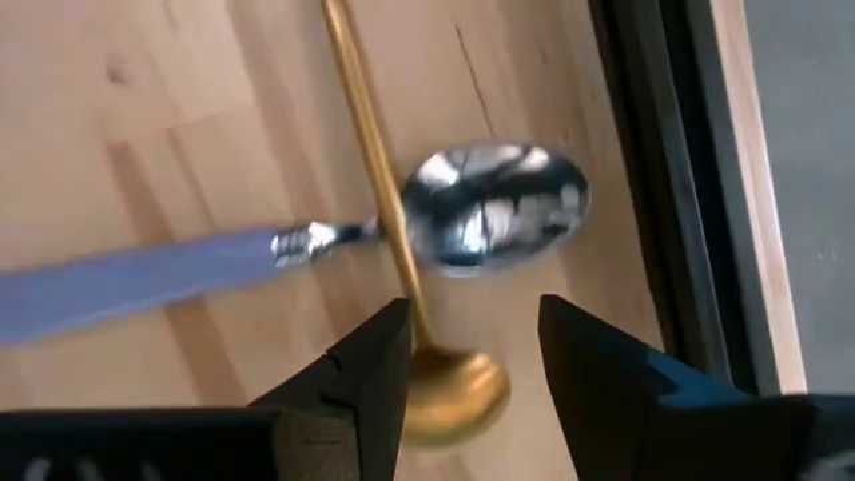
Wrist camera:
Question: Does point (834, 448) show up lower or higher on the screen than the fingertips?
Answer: lower

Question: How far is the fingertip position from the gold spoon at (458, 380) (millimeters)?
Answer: 29

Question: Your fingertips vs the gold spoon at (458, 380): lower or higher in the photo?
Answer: higher

